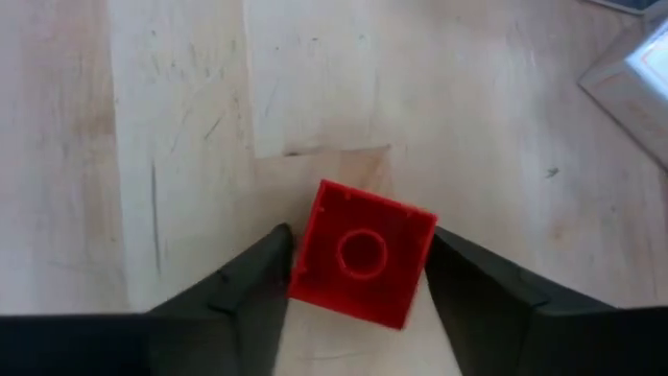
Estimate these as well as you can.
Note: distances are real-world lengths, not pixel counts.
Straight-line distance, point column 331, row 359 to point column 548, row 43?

Approximately 123 millimetres.

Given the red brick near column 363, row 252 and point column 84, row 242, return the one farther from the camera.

Point column 84, row 242.

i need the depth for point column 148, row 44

Approximately 111 millimetres.

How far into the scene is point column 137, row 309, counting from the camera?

Approximately 109 millimetres.

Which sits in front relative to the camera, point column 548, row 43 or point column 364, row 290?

Point column 364, row 290.

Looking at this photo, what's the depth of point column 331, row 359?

Approximately 108 millimetres.

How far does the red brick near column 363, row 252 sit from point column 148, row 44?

Approximately 97 millimetres.

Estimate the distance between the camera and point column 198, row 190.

Approximately 110 millimetres.

